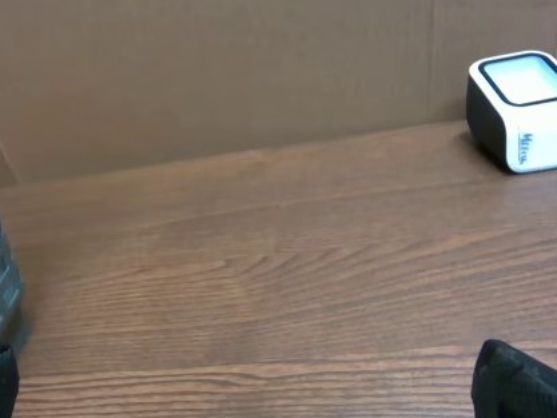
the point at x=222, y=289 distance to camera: 38cm.
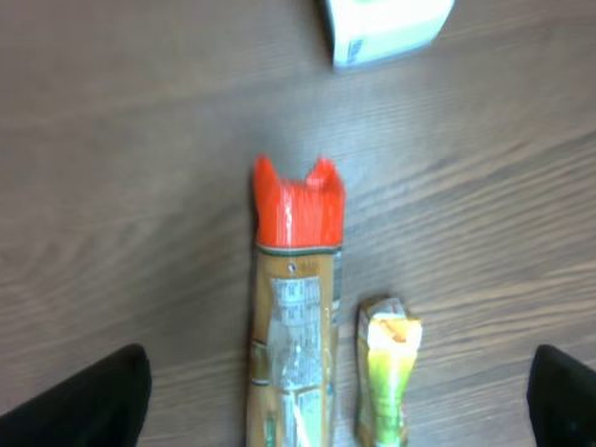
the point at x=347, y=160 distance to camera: 34cm.
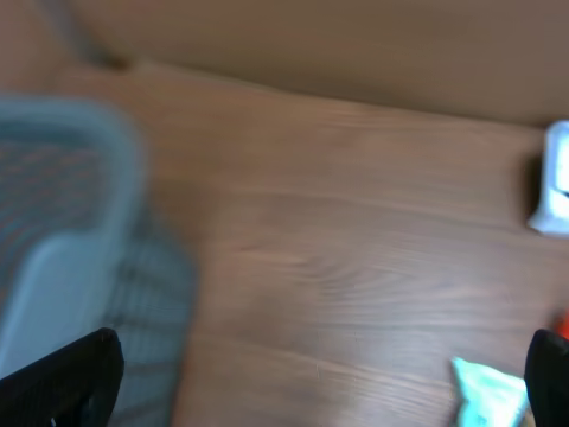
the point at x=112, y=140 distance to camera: 29cm.
